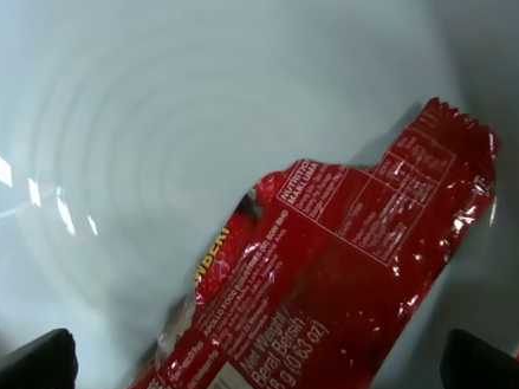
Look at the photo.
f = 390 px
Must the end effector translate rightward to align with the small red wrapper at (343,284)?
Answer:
yes
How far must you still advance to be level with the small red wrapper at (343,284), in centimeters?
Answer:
1.0
